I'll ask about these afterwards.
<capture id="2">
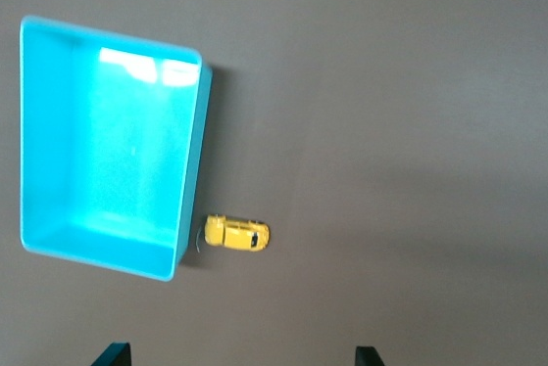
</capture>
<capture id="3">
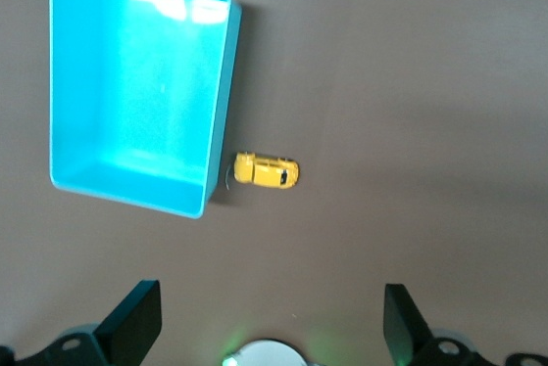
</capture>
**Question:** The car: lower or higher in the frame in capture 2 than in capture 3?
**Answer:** lower

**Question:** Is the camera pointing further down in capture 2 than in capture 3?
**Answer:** no

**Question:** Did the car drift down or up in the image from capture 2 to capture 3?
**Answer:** up

